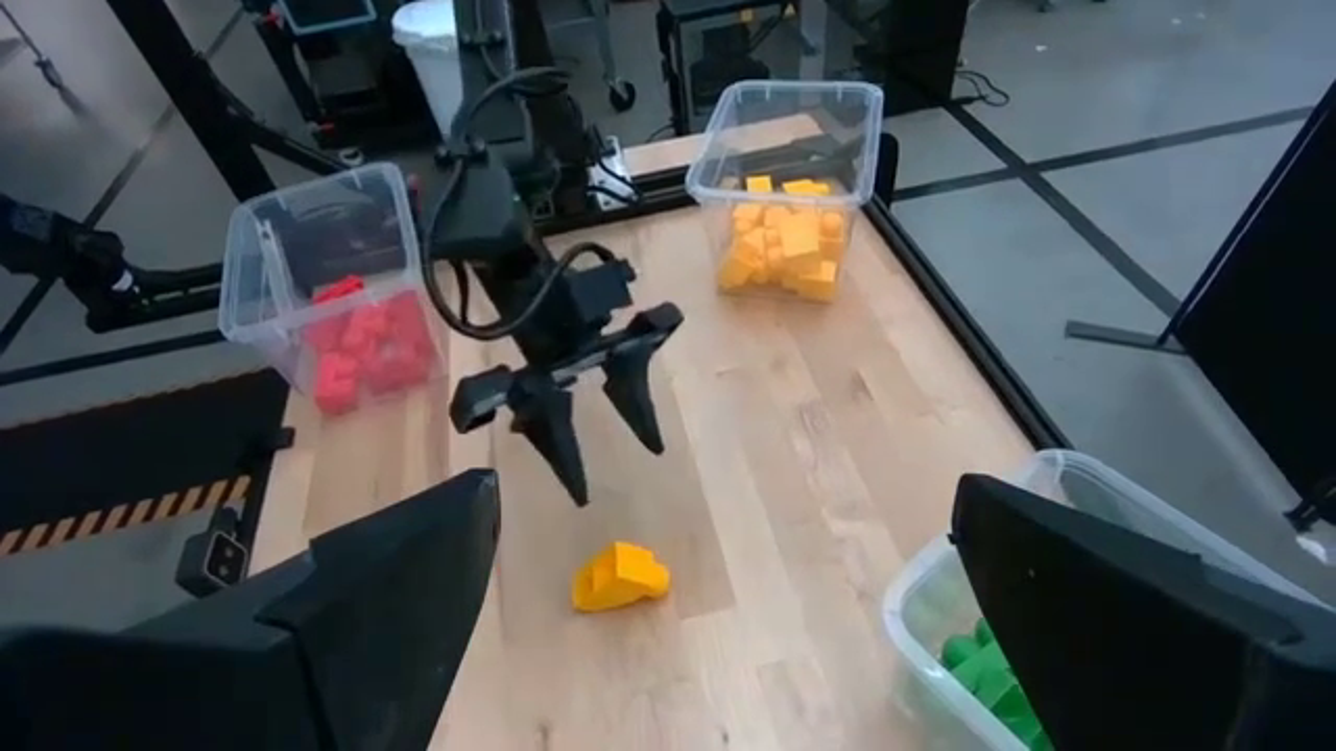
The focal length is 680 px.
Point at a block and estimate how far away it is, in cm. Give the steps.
Position in the image: (621, 578)
Endpoints: (575, 577), (671, 577)
Size in pixels = 671 - 575 = 96 px
Real size ≈ 7.8 cm
Depth = focal length × real size / size in pixels = 680 × 7.8 / 96 = 55.2 cm
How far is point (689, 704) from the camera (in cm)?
49.3
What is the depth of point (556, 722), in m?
0.493
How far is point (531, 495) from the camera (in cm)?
63.2
